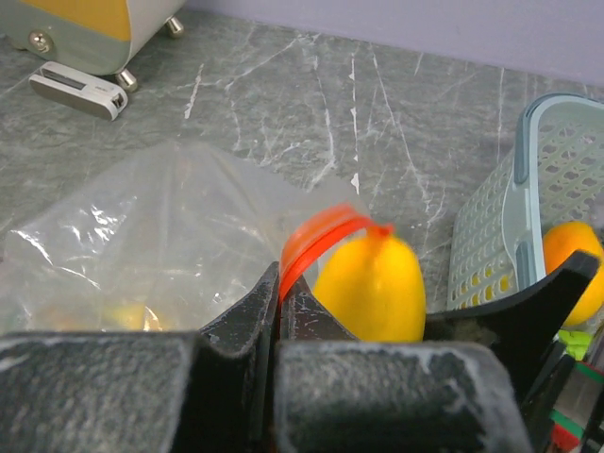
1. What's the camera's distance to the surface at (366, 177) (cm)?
About 47.5 centimeters from the camera.
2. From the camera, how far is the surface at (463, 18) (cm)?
56.9 centimeters from the camera.
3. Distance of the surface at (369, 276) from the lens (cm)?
I'd say 16.9 centimeters.
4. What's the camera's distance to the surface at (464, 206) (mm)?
Somewhere near 440 millimeters.
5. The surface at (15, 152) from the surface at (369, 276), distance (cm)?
43.8 centimeters or so.
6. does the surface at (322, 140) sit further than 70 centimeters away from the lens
no
